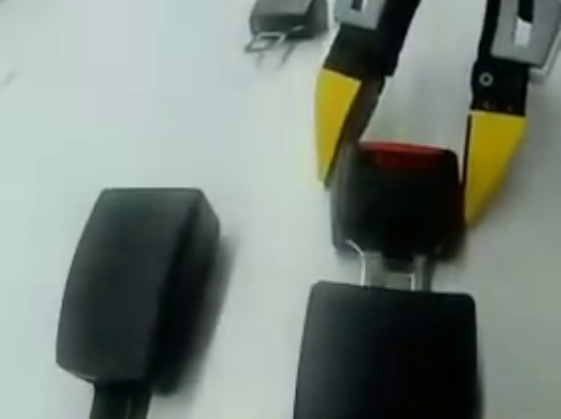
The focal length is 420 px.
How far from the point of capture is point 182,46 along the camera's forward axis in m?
0.315

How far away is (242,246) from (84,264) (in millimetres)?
66

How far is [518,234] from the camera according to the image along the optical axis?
162 millimetres

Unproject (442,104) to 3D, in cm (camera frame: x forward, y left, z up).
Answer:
(22.7, -9.0, 6.2)

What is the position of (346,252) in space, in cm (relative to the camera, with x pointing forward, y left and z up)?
(16.5, -2.6, -1.7)

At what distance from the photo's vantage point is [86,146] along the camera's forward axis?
0.800 feet

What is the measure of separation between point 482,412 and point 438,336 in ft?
0.142

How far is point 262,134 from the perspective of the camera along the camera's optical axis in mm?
225

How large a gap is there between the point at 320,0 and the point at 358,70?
15.4cm

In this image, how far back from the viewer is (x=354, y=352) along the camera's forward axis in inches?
4.11

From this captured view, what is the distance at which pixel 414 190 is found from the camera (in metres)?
0.156

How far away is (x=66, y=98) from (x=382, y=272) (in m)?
0.272

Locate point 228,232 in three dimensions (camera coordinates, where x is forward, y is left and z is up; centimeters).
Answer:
(18.2, 2.3, -1.0)

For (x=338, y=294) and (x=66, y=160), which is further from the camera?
(x=66, y=160)

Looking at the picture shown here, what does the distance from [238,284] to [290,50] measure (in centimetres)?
18.7

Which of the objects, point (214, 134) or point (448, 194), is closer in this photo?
point (448, 194)

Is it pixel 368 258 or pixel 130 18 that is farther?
pixel 130 18

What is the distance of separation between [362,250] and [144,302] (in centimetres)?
8.2

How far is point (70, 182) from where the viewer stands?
0.733 ft

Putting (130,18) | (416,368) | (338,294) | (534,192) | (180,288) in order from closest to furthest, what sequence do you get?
1. (416,368)
2. (338,294)
3. (180,288)
4. (534,192)
5. (130,18)

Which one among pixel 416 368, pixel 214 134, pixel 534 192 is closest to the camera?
pixel 416 368

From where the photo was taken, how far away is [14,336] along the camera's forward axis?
6.38 inches

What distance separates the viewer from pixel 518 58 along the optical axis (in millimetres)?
145
